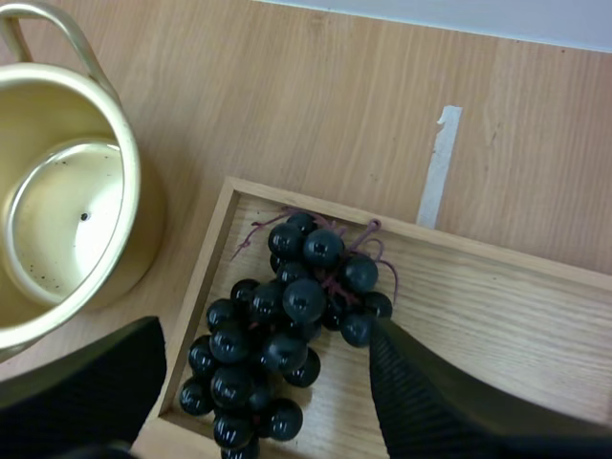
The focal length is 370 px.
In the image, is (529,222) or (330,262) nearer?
(330,262)

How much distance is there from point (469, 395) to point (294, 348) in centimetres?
11.6

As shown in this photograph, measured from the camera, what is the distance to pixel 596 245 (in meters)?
0.224

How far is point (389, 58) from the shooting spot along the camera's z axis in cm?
26.5

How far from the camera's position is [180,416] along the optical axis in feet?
0.742

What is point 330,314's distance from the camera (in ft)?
0.680

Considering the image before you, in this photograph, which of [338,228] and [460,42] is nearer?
[338,228]

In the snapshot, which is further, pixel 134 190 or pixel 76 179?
pixel 76 179

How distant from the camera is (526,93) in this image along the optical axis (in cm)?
24.6

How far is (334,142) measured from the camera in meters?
0.260

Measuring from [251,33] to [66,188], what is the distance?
0.185 meters

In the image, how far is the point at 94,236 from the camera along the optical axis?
0.271 meters

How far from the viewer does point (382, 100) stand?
260 millimetres

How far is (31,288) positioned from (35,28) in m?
0.223

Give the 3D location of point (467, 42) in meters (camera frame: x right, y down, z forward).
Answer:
(0.112, -0.135, 0.259)

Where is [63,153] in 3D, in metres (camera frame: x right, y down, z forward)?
(-0.190, -0.062, 0.284)

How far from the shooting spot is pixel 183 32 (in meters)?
0.294

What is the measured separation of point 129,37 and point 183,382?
0.891 feet

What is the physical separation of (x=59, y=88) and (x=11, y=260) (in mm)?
139

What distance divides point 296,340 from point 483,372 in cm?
11.6

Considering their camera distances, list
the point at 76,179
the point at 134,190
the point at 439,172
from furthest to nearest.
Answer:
the point at 76,179 → the point at 439,172 → the point at 134,190

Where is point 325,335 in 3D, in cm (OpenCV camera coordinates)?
(1.1, 6.3, 22.9)

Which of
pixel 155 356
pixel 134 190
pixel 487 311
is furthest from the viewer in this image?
pixel 487 311
